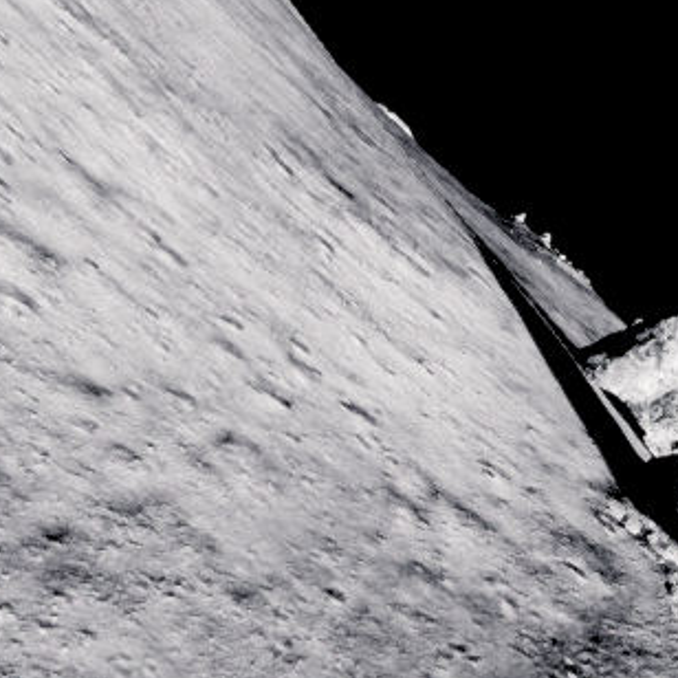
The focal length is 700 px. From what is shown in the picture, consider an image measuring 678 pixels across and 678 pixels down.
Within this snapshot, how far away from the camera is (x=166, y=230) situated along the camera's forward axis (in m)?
16.5

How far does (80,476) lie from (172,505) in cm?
157

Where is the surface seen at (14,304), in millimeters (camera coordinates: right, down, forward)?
(-5039, -496, 11743)

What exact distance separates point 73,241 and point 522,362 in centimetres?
2121

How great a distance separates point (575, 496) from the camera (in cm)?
2362

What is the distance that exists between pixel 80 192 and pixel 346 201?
13171 mm

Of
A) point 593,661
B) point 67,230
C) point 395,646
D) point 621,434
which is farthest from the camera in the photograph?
point 621,434

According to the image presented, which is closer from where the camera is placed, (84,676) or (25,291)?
(84,676)

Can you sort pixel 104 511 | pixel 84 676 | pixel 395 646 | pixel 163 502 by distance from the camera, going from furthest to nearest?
pixel 395 646, pixel 163 502, pixel 104 511, pixel 84 676

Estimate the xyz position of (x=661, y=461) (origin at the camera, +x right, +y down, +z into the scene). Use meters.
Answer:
(13.81, 5.24, 28.52)

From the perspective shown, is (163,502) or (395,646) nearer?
(163,502)

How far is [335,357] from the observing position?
1863 centimetres

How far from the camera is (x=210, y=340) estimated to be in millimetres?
15051

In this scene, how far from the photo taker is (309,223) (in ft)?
74.7

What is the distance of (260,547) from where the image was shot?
12192mm

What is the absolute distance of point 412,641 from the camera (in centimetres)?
1315

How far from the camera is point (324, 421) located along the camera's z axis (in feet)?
53.6

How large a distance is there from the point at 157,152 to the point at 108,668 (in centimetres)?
1292

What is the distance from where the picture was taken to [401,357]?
21.6m

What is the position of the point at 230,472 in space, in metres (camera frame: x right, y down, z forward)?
(-1.91, 2.45, 12.93)

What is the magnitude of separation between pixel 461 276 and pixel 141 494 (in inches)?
924

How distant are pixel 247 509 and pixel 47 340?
4327 mm

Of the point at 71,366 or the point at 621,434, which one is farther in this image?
the point at 621,434
